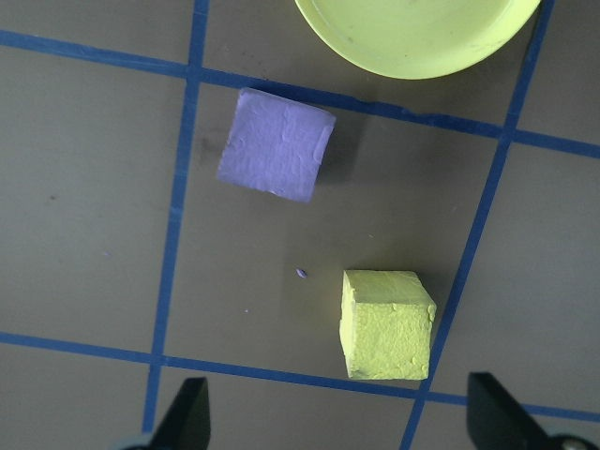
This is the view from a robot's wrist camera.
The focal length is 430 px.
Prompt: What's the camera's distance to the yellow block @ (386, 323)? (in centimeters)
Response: 30.3 cm

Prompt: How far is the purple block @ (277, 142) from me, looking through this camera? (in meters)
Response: 0.267 m

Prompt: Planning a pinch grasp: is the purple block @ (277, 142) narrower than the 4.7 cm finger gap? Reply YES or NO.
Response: NO

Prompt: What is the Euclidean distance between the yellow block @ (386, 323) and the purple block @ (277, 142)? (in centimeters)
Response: 14.5 cm

